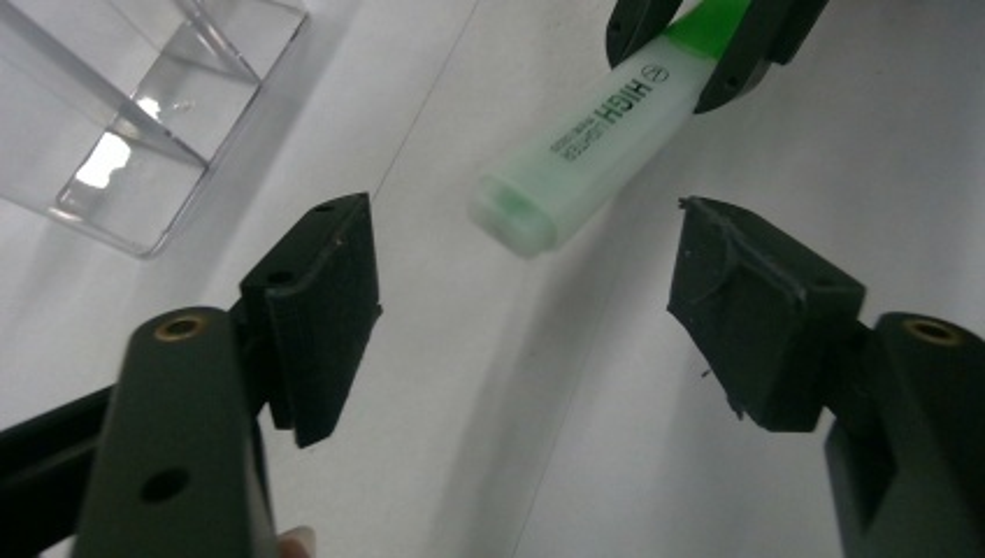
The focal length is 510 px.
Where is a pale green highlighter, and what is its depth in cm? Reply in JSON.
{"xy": [544, 187], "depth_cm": 11.4}
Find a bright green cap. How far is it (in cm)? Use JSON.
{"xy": [702, 31], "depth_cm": 14.1}
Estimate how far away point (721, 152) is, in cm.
17.6
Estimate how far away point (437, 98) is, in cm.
19.8
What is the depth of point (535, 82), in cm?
19.5
